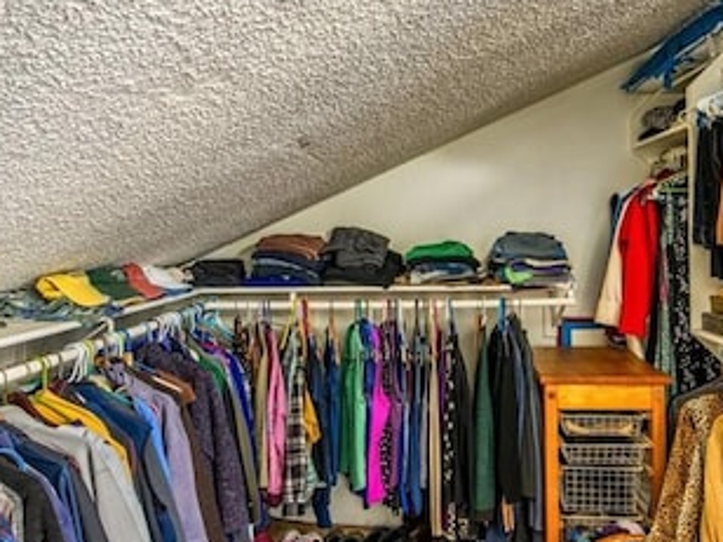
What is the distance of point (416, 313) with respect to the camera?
8.91 ft

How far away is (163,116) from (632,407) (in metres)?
1.91

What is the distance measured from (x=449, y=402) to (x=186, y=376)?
3.35 feet

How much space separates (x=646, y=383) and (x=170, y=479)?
5.40 feet

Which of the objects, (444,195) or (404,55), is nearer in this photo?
(404,55)

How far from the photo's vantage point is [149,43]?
827 mm

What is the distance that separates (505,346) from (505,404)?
0.71ft

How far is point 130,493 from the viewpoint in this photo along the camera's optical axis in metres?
1.27

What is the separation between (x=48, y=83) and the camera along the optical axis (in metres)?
0.80

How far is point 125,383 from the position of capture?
1.62 metres

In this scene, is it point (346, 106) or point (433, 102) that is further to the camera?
point (433, 102)

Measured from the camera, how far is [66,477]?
1.15 metres

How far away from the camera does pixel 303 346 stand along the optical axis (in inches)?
101

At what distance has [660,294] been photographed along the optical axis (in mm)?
2483

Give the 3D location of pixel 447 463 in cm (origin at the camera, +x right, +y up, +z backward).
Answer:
(33, -72, -245)

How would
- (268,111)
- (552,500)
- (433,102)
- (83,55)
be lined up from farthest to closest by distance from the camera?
(552,500), (433,102), (268,111), (83,55)

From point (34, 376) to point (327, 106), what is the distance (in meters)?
0.89

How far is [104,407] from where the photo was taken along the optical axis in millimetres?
1463

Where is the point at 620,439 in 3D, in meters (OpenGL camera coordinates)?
(0.95, -0.62, -2.35)

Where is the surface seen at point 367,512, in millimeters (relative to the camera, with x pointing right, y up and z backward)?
(31, -1082, -2925)

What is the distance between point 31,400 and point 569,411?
69.5 inches

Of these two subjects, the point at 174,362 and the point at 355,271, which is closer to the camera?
the point at 174,362

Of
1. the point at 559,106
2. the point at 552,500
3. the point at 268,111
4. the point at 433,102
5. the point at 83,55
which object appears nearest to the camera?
the point at 83,55
